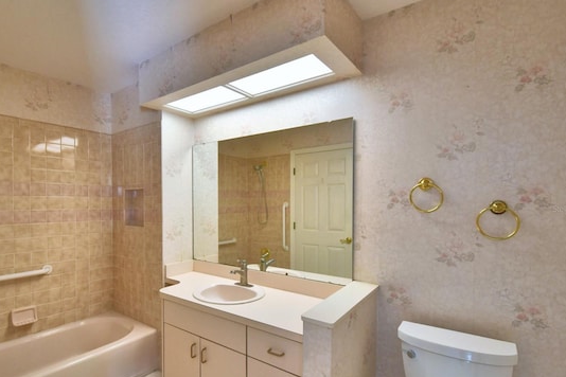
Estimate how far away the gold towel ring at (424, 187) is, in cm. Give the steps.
Edge pixels: (414, 184), (438, 209)
True size ≈ 17.5 cm
Apparent size = sqrt((438 - 414)^2 + (209 - 184)^2) = 35 px
Focal length ≈ 280 px
Distance = focal length * true size / apparent size = 280 * 17.5 / 35 = 140.0 cm
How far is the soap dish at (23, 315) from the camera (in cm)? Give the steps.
Edge pixels: (10, 320), (37, 313)
True size ≈ 21.3 cm
Apparent size = sqrt((37 - 10)^2 + (320 - 313)^2) = 28 px
Distance = focal length * true size / apparent size = 280 * 21.3 / 28 = 213.0 cm
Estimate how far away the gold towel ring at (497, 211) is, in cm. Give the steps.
Edge pixels: (475, 220), (520, 220)
True size ≈ 20.4 cm
Apparent size = 520 - 475 = 45 px
Distance = focal length * true size / apparent size = 280 * 20.4 / 45 = 126.9 cm
